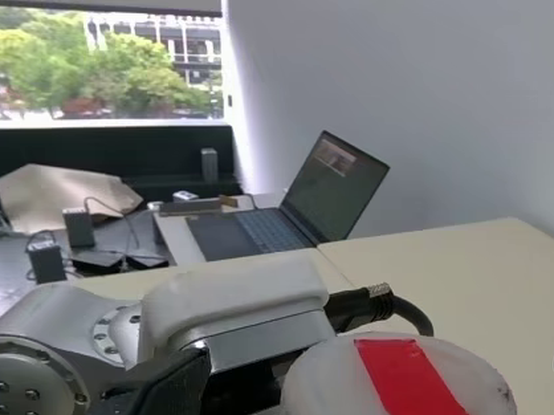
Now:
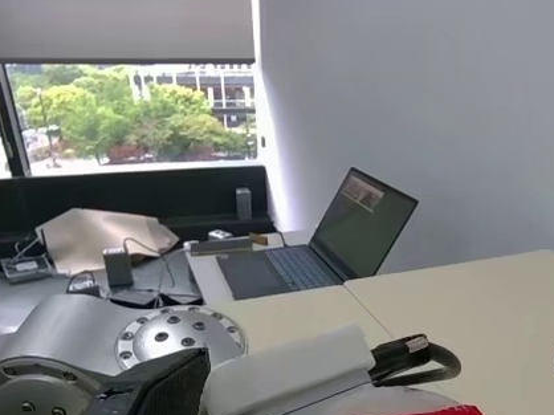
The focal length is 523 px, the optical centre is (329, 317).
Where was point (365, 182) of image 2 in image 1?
[337, 146]
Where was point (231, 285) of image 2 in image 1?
[201, 247]
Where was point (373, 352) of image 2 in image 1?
moved
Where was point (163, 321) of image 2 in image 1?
moved
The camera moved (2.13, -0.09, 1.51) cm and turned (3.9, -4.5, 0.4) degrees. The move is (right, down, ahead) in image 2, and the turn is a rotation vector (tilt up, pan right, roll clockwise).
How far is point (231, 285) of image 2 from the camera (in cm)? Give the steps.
In image 1: (201, 247)
Lens distortion: small
Corrected for the turn = (201, 247) rotated by (-3.9, 4.5, -0.4) degrees = (244, 285)
Disparity in x = 244 − 231 = 13 px
Pixels from centre = 244 − 329 = -85 px
Depth = (focal length × move right − pixels from centre × move ahead) / disparity = (523 × 2.13 − (-85) × 1.51) / 13 = (1113.99 − (-128.35)) / 13 = 1242.34 / 13 = 95.6 cm
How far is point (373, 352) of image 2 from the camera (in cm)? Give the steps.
In image 1: it moved, so can't triangulate
Estimated depth ≈ 13.8 cm
